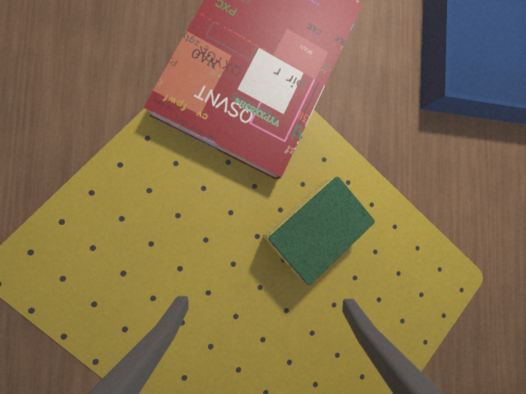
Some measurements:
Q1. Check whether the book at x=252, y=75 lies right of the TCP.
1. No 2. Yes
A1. 1

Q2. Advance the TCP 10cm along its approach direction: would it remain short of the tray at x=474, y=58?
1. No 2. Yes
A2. 2

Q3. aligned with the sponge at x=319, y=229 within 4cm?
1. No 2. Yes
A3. 1

